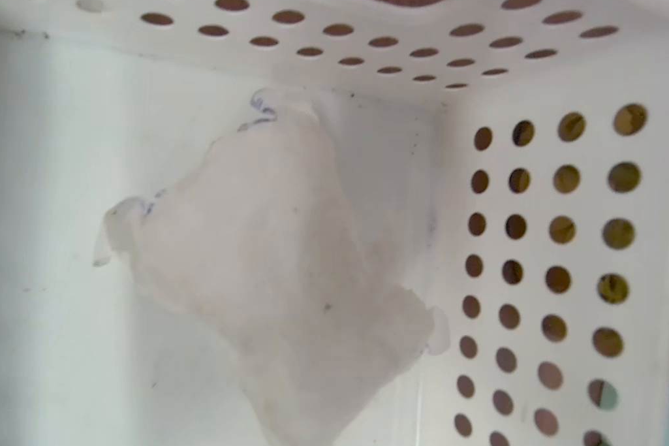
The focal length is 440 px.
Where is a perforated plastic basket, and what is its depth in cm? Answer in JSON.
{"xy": [330, 36], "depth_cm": 11.7}
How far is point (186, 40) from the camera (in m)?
0.121
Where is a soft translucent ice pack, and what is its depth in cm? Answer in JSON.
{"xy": [263, 288], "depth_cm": 10.9}
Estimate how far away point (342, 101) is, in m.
0.159
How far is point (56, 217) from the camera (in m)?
0.125
